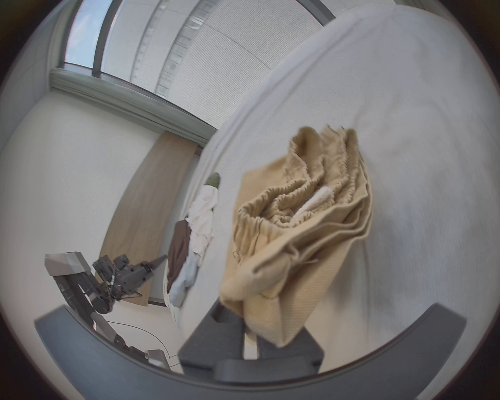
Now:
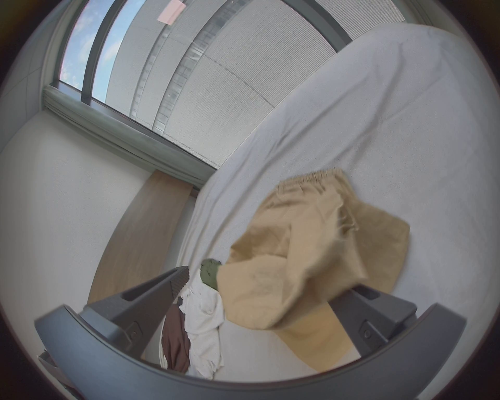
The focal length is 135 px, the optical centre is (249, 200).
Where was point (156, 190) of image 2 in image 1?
[166, 147]
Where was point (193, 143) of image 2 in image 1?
[198, 106]
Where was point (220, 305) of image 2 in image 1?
[216, 193]
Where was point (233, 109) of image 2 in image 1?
[232, 76]
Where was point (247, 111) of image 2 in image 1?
[244, 78]
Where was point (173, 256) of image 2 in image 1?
[180, 199]
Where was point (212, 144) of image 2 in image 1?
[215, 106]
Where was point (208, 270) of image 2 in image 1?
[210, 176]
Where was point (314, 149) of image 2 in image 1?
[278, 94]
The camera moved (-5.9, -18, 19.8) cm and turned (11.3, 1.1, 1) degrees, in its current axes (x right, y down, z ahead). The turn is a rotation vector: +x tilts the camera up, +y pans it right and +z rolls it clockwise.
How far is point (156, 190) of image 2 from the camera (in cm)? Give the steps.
Match in image 1: (166, 147)
Lens distortion: too large to triangulate
Depth ≈ 97.5 cm
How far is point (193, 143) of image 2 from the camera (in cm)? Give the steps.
Match in image 1: (198, 106)
Lens distortion: too large to triangulate
Depth ≈ 102.0 cm
